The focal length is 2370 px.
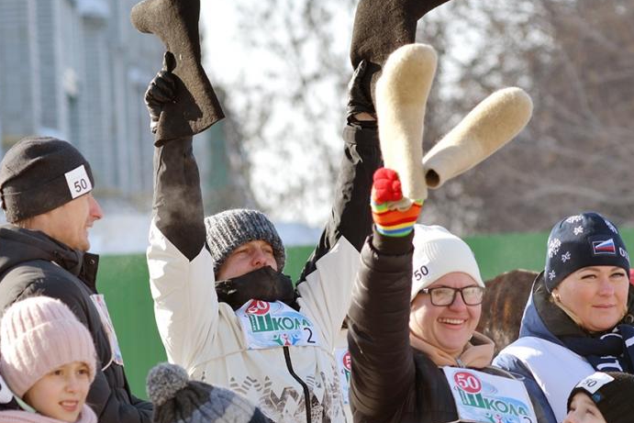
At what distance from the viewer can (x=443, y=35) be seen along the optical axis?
28576 mm

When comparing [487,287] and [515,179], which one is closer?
[487,287]

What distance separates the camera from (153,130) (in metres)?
6.99

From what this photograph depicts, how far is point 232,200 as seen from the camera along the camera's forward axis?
33215 millimetres

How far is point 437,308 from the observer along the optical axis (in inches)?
284

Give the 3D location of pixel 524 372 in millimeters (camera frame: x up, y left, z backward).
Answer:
(-529, -683, -7824)

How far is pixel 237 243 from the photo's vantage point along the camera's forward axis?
24.8 feet

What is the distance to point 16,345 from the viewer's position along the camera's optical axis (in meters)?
5.88

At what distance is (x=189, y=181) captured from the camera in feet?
22.6

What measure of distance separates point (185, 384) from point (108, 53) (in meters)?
34.3

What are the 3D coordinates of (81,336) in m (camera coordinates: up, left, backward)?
(-0.31, 0.59, -5.95)

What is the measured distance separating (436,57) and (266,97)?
1091 inches

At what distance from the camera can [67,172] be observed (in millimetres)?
7099

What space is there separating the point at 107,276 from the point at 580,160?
644 inches

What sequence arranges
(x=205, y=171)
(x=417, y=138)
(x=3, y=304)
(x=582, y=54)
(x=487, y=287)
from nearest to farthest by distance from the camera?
1. (x=417, y=138)
2. (x=3, y=304)
3. (x=487, y=287)
4. (x=582, y=54)
5. (x=205, y=171)

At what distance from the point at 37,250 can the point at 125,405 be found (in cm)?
52

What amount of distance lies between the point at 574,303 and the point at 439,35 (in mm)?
20519

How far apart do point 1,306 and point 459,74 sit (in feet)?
75.0

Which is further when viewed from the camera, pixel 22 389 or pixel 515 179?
pixel 515 179

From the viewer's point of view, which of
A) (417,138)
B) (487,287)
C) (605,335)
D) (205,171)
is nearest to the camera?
(417,138)

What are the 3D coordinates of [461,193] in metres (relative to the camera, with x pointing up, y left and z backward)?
(0.24, -1.88, -30.98)

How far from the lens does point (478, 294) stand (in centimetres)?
738
